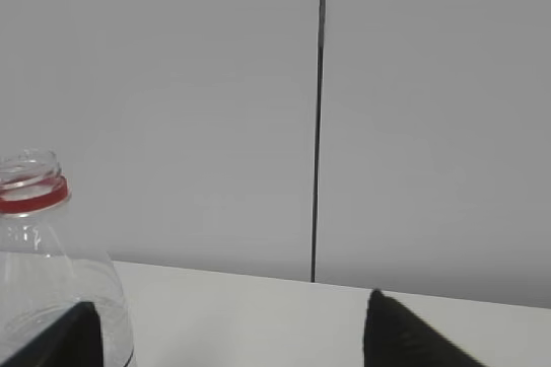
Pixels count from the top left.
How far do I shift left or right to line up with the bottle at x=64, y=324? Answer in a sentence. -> The left/right displacement of the bottle at x=64, y=324 relative to the tool tip is 3.5 cm left.
